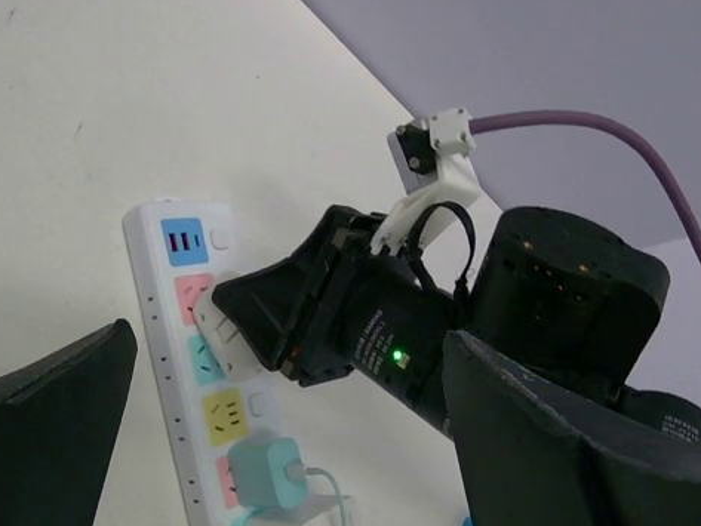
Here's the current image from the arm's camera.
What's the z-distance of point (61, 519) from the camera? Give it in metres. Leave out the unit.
0.104
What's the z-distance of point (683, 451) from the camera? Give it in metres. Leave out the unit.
0.079
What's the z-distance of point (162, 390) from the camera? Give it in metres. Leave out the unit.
0.388
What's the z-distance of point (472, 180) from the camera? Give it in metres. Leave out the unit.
0.308
